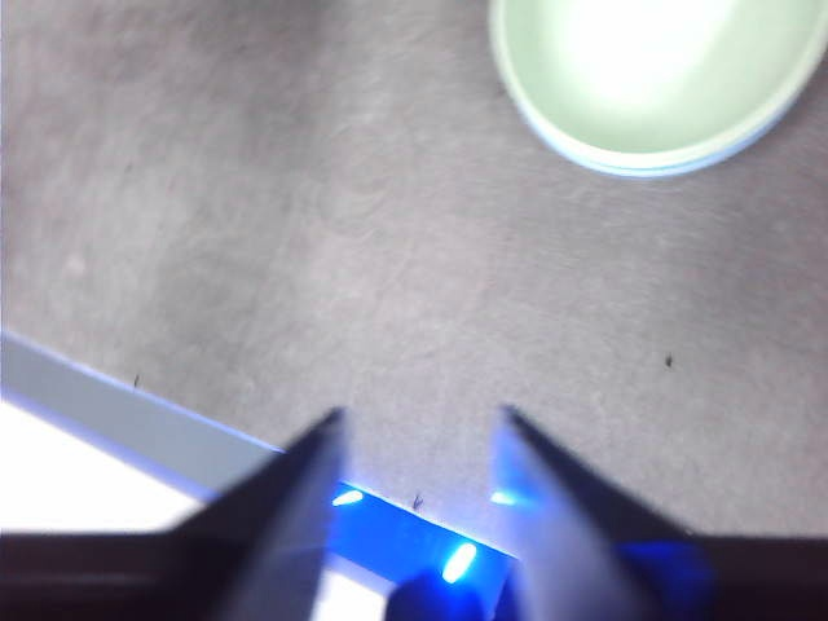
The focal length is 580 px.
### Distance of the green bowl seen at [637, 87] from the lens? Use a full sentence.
Looking through the camera, the green bowl seen at [637, 87] is about 32.5 cm away.

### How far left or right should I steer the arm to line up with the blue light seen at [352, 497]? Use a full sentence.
Centering the tool tip on the blue light seen at [352, 497] calls for a sideways translation of 4.4 cm to the left.

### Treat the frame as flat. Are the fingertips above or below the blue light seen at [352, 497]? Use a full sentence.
The fingertips appear above the blue light seen at [352, 497] in the frame.

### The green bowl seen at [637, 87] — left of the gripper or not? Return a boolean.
false

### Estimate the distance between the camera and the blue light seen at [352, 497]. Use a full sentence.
The distance between the lens and the blue light seen at [352, 497] is 36.1 cm.

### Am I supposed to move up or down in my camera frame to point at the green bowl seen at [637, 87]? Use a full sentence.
The gripper, to aim squarely at the green bowl seen at [637, 87], must move in the image up.

